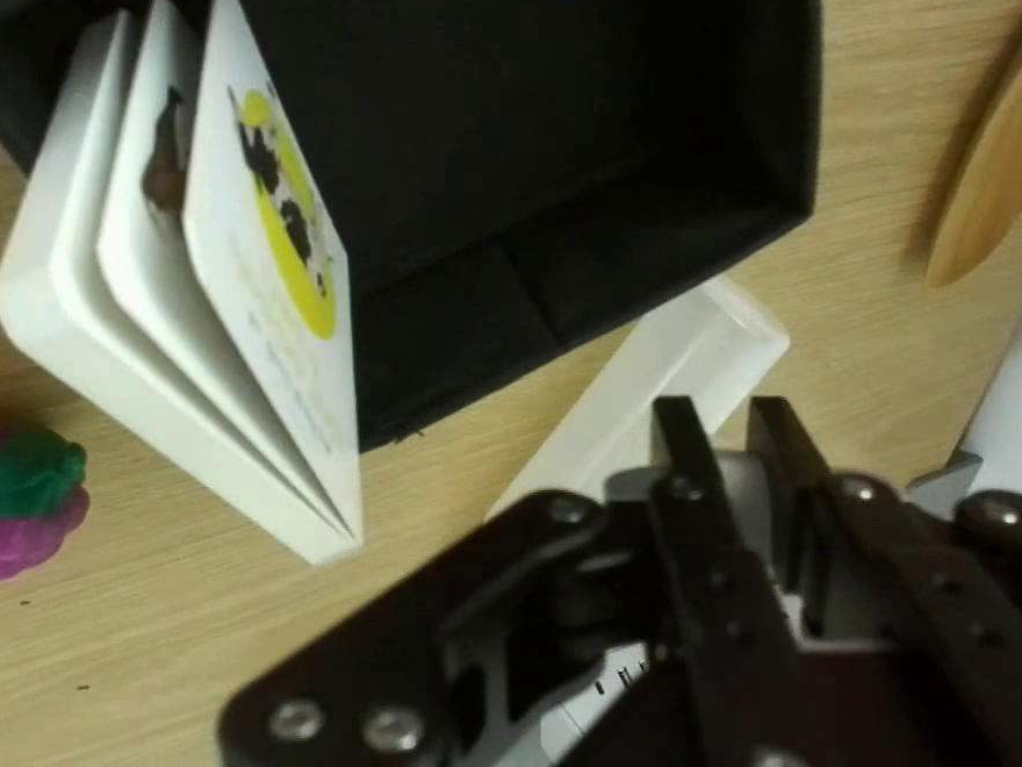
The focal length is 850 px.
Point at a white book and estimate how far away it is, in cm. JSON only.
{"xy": [170, 292], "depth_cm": 14.1}
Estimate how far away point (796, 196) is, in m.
0.246
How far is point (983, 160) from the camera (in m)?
0.353
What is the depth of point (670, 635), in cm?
10.1
